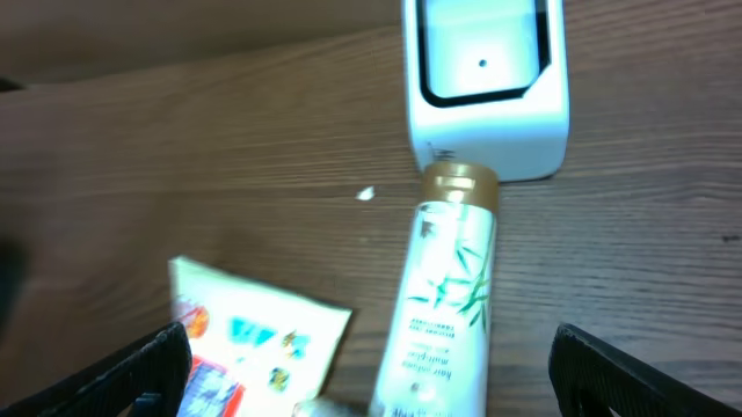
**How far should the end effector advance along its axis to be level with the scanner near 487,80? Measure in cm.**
15.5

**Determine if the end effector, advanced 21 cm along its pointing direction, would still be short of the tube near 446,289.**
No.

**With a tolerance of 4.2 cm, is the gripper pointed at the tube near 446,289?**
No.

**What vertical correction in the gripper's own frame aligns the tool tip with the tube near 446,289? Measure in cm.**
down: 5.7

